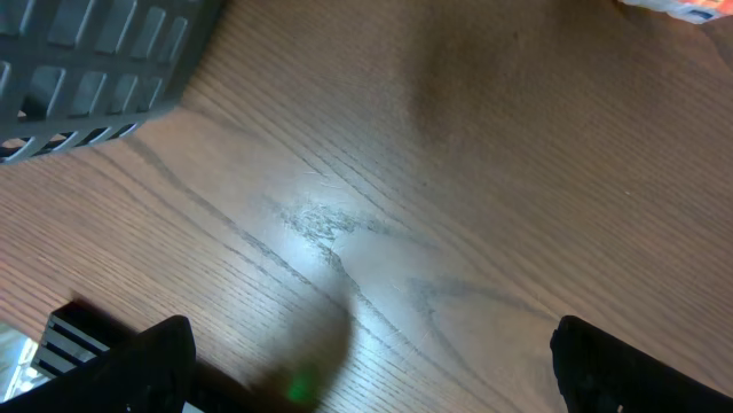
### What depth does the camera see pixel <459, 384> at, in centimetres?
28.5 cm

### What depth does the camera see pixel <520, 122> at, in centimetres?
23.8 cm

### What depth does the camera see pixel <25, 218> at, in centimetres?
29.6 cm

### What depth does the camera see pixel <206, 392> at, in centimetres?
30.3 cm

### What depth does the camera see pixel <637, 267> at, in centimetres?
25.0 cm

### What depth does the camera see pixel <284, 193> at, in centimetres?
26.6 cm

